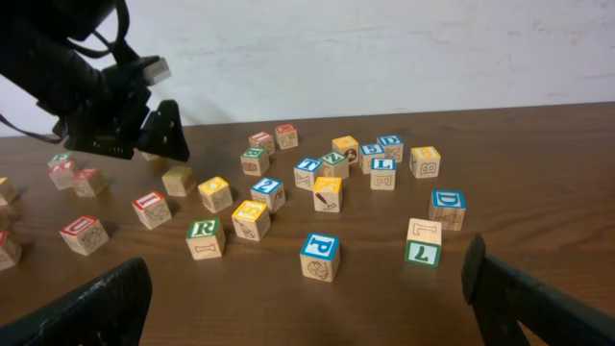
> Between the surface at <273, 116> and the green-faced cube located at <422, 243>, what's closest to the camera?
the green-faced cube located at <422, 243>
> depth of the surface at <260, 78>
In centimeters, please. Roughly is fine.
59 centimeters
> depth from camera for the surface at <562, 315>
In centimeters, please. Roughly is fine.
6 centimeters
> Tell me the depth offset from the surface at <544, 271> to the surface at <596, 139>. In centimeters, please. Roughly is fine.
18 centimeters
